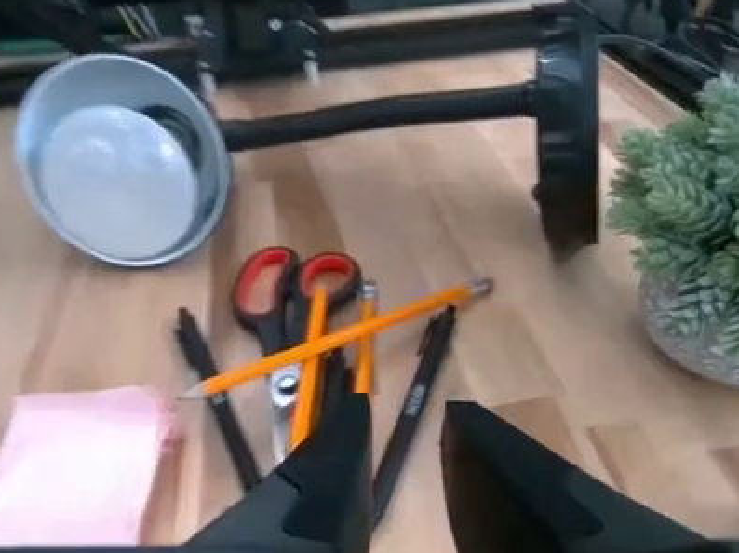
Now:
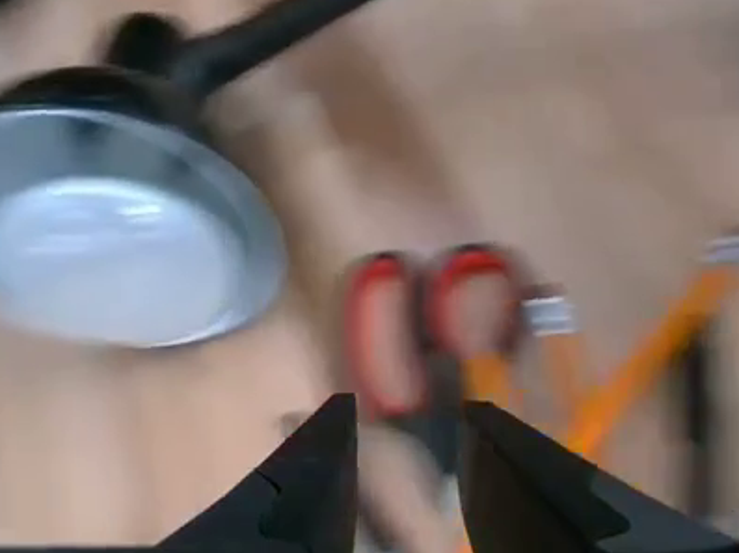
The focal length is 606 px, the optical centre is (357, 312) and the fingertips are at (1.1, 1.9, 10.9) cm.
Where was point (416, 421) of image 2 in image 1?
[264, 320]
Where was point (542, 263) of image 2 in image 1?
[369, 270]
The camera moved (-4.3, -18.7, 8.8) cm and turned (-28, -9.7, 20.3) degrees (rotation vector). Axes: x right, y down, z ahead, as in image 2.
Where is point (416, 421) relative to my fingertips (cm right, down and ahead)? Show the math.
In image 1: (264, 320)
Lens distortion: small
With the camera's turn undone = (264, 320) rotated by (28, 9.7, -20.3) degrees = (316, 26)
Disparity in y = 26 − 421 = -395 px
Pixels from centre = 26 − 312 = -286 px
Depth = (focal length × move down − pixels from centre × move ahead) / disparity = (606 × (-18.7) − (-286) × 8.8) / (-395) = (-11332.2 − (-2516.8)) / (-395) = -8815.4 / (-395) = 22.3 cm
Right of the camera = (x − centre x) × depth / focal length = (416 − 357) × 22.3 / 606 = 2.2 cm
Down from the camera = (y − centre y) × depth / focal length = (421 − 312) × 22.3 / 606 = 4.0 cm
From the fingertips = (right, down, depth) − fingertips = (2.2, 4.0, 22.3) − (1.1, 1.9, 10.9) = (1.1, 2.1, 11.4) cm
Is that point where the fingertips would close? no
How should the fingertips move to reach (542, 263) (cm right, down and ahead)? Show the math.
In image 1: (369, 270)
Lens distortion: small
With the camera's turn undone = (369, 270) rotated by (28, 9.7, -20.3) degrees = (406, -86)
Disparity in y = -86 − 263 = -349 px
Pixels from centre = -86 − 312 = -398 px
Depth = (focal length × move down − pixels from centre × move ahead) / disparity = (606 × (-18.7) − (-398) × 8.8) / (-349) = (-11332.2 − (-3502.4)) / (-349) = -7829.8 / (-349) = 22.4 cm
Right of the camera = (x − centre x) × depth / focal length = (542 − 357) × 22.4 / 606 = 6.8 cm
Down from the camera = (y − centre y) × depth / focal length = (263 − 312) × 22.4 / 606 = -1.8 cm
From the fingertips = (right, down, depth) − fingertips = (6.8, -1.8, 22.4) − (1.1, 1.9, 10.9) = (5.7, -3.7, 11.5) cm
Is that point where the fingertips would close? no
